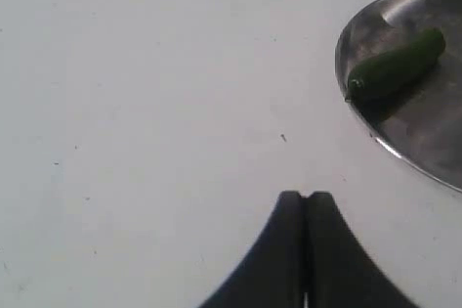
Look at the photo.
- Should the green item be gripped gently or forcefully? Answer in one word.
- Gently
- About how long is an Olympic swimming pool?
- An Olympic swimming pool is 50 metres long.
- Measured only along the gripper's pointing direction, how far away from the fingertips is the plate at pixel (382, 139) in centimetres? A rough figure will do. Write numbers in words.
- nineteen centimetres
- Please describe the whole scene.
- A pale, speckled surface fills most of the view. A round metal dish holding a dark green, elongated item that looks like a cucumber is at the upper right, partly cut off by the edge of the photo. The dark gripper shows at the bottom.
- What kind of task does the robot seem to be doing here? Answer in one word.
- Tidying
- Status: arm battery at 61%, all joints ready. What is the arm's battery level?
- The arm's battery is at 61%.
